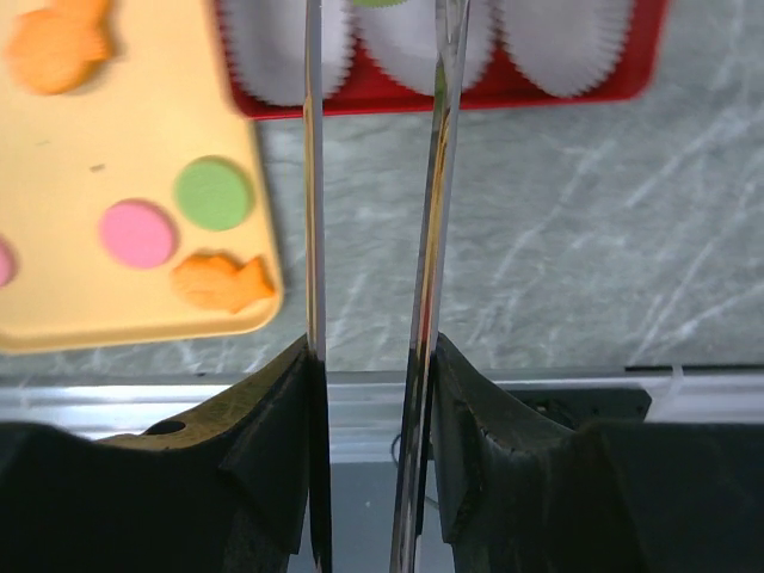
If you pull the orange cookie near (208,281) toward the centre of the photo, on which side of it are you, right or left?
right
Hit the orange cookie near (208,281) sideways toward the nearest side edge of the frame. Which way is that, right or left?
left
